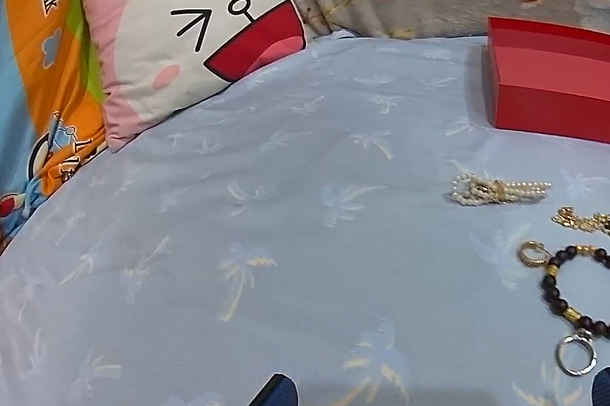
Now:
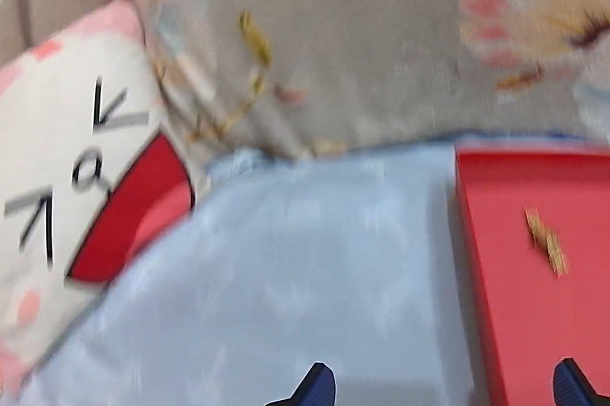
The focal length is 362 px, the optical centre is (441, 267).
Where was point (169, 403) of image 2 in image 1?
[275, 114]
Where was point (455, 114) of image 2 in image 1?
[492, 16]
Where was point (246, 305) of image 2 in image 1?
[341, 82]
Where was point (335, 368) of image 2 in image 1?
[398, 98]
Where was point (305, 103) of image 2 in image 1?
[390, 0]
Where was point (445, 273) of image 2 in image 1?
[474, 76]
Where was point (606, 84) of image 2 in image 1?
[598, 2]
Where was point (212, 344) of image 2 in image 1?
[314, 94]
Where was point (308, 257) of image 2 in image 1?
[386, 66]
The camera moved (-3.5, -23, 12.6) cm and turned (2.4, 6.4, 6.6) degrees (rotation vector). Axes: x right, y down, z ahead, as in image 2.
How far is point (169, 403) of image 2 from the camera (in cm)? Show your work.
Match in image 1: (275, 114)
Lens distortion: too large to triangulate
Depth: about 19.8 cm
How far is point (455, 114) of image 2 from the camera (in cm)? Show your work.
Match in image 1: (492, 16)
Lens distortion: too large to triangulate
Depth: about 39.9 cm
